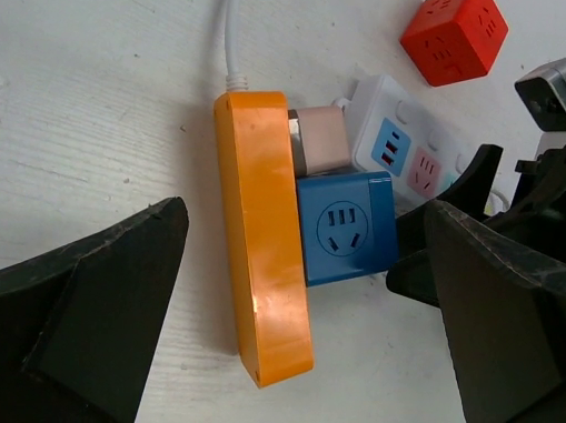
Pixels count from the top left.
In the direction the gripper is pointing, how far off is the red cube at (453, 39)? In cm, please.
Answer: 21.6 cm
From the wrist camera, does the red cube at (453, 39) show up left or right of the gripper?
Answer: Right
